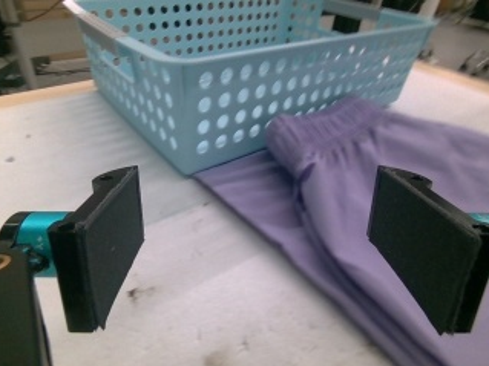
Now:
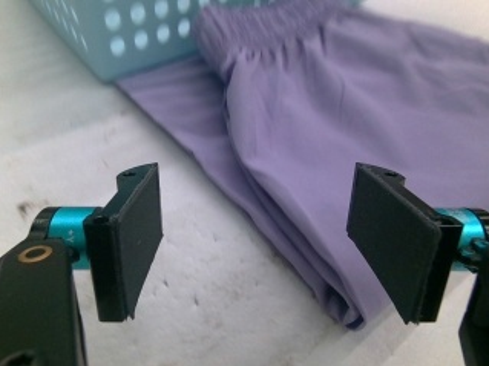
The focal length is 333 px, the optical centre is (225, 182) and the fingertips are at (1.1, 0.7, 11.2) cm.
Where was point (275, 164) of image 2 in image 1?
[358, 257]
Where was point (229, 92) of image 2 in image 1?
[305, 188]
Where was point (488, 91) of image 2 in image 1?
out of view
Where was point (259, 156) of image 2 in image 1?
[343, 249]
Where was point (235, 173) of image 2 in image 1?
[319, 264]
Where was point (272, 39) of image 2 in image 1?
[332, 141]
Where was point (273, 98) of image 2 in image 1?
[343, 195]
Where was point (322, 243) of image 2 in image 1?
[423, 334]
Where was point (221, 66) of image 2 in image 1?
[296, 166]
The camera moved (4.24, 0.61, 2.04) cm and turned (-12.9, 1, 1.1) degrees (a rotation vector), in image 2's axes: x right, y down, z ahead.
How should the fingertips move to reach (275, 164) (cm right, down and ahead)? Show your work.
In image 1: (358, 257)
Lens distortion: small
Without the rotation = (358, 257) rotated by (12.9, -1, -1.1) degrees = (349, 178)
Disparity in x = 349 - 275 = 74 px
Pixels from centre = 349 - 225 = 124 px
Depth = (focal length * move right - pixels from centre * move ahead) / disparity = (333 * 4.24 - 124 * 2.04) / 74 = (1411.92 - 252.96) / 74 = 1158.96 / 74 = 15.7 cm
Right of the camera = (x - centre x) * depth / focal length = (275 - 225) * 15.7 / 333 = 2.4 cm
Down from the camera = (y - centre y) * depth / focal length = (164 - 182) * 15.7 / 333 = -0.8 cm
From the fingertips = (right, down, depth) - fingertips = (2.4, -0.8, 15.7) - (1.1, 0.7, 11.2) = (1.3, -1.5, 4.5) cm
Would closing now pinch that exact spot? no
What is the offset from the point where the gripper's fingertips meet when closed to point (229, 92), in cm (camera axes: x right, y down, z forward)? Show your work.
In image 1: (305, 188)
Lens distortion: small
Without the rotation = (305, 188) rotated by (12.9, -1, -1.1) degrees = (300, 111)
Disparity in x = 300 - 229 = 71 px
Pixels from centre = 300 - 225 = 75 px
Depth = (focal length * move right - pixels from centre * move ahead) / disparity = (333 * 4.24 - 75 * 2.04) / 71 = (1411.92 - 153) / 71 = 1258.92 / 71 = 17.7 cm
Right of the camera = (x - centre x) * depth / focal length = (229 - 225) * 17.7 / 333 = 0.2 cm
Down from the camera = (y - centre y) * depth / focal length = (92 - 182) * 17.7 / 333 = -4.8 cm
From the fingertips = (right, down, depth) - fingertips = (0.2, -4.8, 17.7) - (1.1, 0.7, 11.2) = (-0.9, -5.5, 6.5) cm
Would closing now pinch that exact spot? no
